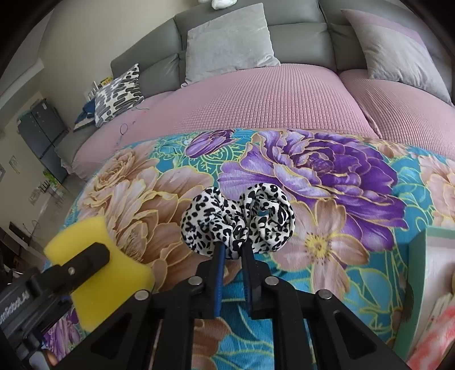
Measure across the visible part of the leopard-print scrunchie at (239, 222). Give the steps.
True span ≈ 8.7 cm
Edges: (180, 226), (294, 218)
Span in the image = √((294 − 180)² + (226 − 218)²) = 114 px
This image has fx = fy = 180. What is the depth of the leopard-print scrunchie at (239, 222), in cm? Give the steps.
Depth = focal length × true span ÷ span in the image = 180 × 8.7 ÷ 114 = 13.7 cm
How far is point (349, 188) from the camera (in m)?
0.141
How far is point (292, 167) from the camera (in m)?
0.178
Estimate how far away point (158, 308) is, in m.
0.063
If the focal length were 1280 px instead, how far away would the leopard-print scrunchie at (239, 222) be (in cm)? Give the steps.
Depth = focal length × true span ÷ span in the image = 1280 × 8.7 ÷ 114 = 97.7 cm
